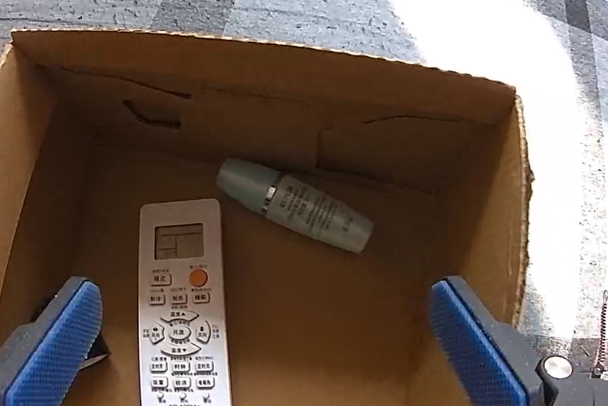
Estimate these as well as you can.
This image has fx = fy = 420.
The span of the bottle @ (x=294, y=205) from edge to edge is 25 millimeters.
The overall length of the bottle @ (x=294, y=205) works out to 87 millimeters.
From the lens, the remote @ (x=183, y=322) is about 197 millimeters away.
